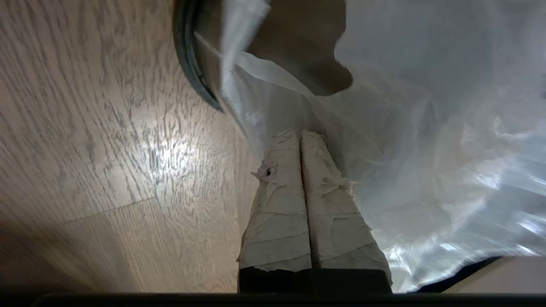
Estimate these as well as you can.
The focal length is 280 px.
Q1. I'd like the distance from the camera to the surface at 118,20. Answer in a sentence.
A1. The distance between the lens and the surface at 118,20 is 11.3 inches.

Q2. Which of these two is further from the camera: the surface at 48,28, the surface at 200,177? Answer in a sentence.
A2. Of the surface at 48,28 and the surface at 200,177, the one sitting further away is the surface at 200,177.

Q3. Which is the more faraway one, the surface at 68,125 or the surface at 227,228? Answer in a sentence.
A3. Of the surface at 68,125 and the surface at 227,228, the more remote from the camera is the surface at 227,228.

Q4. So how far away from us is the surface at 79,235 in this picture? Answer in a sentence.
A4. Looking through the camera, the surface at 79,235 is about 16.5 inches away.

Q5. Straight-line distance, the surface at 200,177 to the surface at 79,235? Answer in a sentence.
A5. The surface at 79,235 lies at a distance from the surface at 200,177 of about 7.9 inches.

